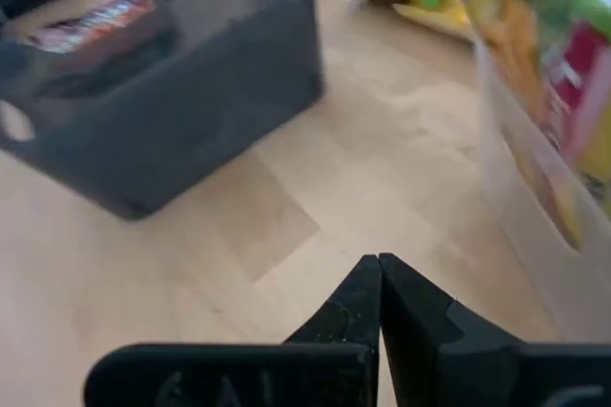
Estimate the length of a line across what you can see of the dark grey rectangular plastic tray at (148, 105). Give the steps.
Actual span ≈ 18.3 cm
Edges: (0, 148), (321, 66)
Span in the image = √((321 - 0)² + (148 - 66)²) = 331 px
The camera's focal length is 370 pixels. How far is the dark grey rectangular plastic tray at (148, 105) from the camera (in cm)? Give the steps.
Distance from the camera = focal length · actual span / span in the image = 370 · 18.3 / 331 = 20.5 cm
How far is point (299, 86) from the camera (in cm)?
25.1
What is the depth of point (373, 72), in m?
0.283
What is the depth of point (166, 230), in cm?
23.1
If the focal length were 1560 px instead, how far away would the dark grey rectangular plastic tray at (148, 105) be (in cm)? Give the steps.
Distance from the camera = focal length · actual span / span in the image = 1560 · 18.3 / 331 = 86.2 cm
